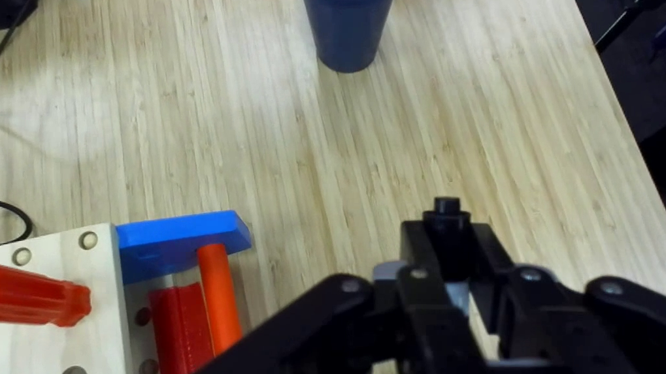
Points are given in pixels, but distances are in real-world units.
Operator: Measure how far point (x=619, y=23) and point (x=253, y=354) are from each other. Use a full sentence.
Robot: Point (x=253, y=354) lies at a distance from point (x=619, y=23) of about 25.3 inches.
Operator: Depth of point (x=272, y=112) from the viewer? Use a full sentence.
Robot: From the lens, point (x=272, y=112) is about 17.5 inches away.
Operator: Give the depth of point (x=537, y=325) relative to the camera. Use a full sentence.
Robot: The estimated depth of point (x=537, y=325) from the camera is 4.0 inches.
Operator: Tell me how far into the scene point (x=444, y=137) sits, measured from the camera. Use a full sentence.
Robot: Measured from the camera, point (x=444, y=137) is 17.2 inches away.
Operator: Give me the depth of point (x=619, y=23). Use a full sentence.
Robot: Point (x=619, y=23) is at a depth of 22.4 inches.
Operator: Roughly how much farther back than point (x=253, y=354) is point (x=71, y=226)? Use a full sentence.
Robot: From the viewpoint, point (x=71, y=226) is farther than point (x=253, y=354) by approximately 12.4 inches.
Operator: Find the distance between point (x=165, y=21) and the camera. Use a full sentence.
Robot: The distance from the camera to point (x=165, y=21) is 18.6 inches.
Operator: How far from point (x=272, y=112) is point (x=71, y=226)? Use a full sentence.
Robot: A string stretched from point (x=71, y=226) to point (x=272, y=112) would measure 7.6 inches.
